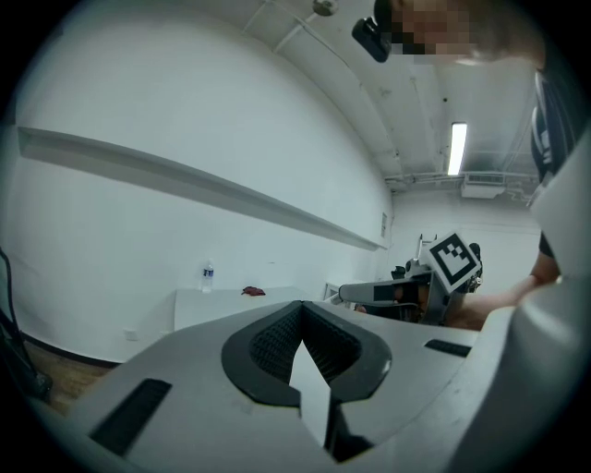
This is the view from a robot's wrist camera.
I need the actual distance from pixel (199, 187) to pixel (416, 213), not the on-screen one. Answer in metres.
=> 3.83
With pixel (391, 130) as zero, what's the depth of pixel (420, 224) in metres?
=> 0.98
If you stretched a string from pixel (372, 126) straight to pixel (391, 130), how long would it be in metres?
=> 0.39
